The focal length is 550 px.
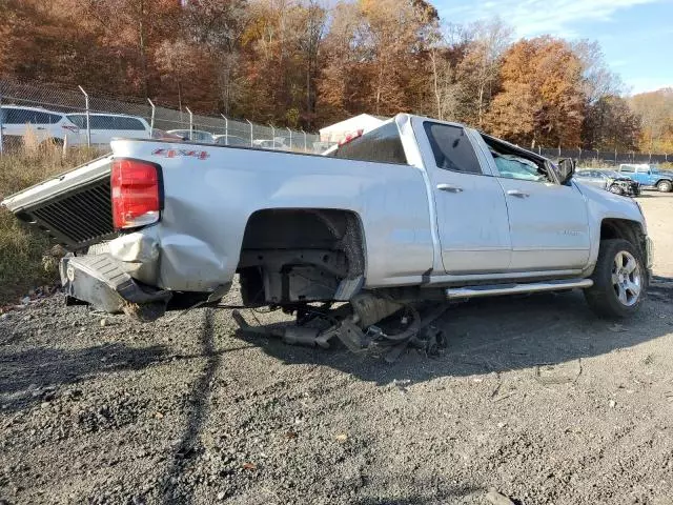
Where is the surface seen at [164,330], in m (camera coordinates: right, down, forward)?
(-1.59, 0.73, 5.06)

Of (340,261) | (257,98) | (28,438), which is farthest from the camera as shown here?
(257,98)

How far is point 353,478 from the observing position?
2.79 metres

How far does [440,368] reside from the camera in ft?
14.1

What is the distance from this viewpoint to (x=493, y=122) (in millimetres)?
61656

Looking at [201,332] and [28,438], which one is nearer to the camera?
[28,438]

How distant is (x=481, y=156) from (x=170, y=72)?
3939 cm

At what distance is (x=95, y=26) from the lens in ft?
128

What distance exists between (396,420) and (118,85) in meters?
39.1

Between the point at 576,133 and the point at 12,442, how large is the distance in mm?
73611

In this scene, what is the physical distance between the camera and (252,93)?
50000mm

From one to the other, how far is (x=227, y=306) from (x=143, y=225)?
4.43 ft

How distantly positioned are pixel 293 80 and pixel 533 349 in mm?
56947

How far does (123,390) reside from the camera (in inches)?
146

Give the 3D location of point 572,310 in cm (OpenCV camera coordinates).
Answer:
(267, 66, 618)

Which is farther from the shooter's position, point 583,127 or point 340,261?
point 583,127

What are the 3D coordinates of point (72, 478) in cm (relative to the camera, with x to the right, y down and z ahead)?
(-130, 111, 269)

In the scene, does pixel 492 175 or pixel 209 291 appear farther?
pixel 492 175

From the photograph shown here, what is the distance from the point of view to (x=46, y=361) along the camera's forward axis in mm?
4219

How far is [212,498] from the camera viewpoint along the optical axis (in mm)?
2559

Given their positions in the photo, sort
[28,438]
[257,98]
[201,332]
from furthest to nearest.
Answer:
[257,98] → [201,332] → [28,438]

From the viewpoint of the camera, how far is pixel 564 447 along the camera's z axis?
10.3 ft

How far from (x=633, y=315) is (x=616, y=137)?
8072 cm
